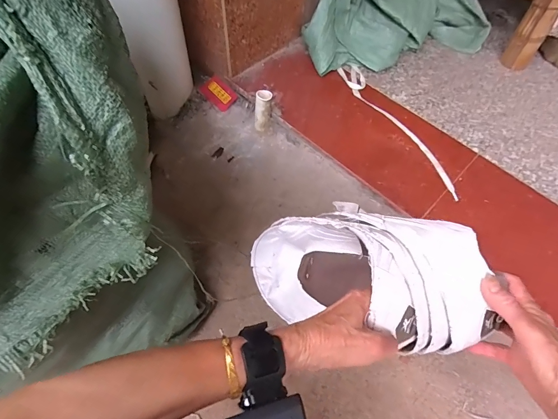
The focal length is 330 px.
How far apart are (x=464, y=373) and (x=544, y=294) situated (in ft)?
0.577

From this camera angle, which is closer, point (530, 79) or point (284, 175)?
point (284, 175)

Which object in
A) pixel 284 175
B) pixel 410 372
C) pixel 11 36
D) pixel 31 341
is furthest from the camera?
pixel 284 175

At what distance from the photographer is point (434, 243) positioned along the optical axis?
341 mm

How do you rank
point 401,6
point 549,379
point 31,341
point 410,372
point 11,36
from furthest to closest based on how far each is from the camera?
point 401,6 → point 410,372 → point 31,341 → point 549,379 → point 11,36

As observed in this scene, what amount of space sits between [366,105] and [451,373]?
50.7 centimetres

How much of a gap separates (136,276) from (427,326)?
293mm

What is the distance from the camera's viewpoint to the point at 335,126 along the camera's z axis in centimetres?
67.1

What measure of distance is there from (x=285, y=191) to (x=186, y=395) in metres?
0.418

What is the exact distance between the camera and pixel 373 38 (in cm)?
73.3

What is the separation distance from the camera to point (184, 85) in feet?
2.381

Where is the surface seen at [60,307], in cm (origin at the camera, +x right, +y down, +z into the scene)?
(-21.0, 9.4, 31.9)

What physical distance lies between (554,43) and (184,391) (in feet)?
3.284

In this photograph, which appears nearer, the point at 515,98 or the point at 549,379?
the point at 549,379

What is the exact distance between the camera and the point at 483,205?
0.581m

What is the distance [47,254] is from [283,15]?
0.643 metres

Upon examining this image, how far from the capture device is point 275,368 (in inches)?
11.21

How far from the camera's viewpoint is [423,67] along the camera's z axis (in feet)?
2.482

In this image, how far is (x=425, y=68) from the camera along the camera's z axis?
756 millimetres

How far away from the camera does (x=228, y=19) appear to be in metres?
0.619

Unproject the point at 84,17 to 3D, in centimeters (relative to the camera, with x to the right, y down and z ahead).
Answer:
(-14.1, -14.0, 24.1)

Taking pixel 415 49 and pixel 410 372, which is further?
pixel 415 49

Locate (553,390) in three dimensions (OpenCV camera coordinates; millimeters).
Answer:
(221, 145, 267)
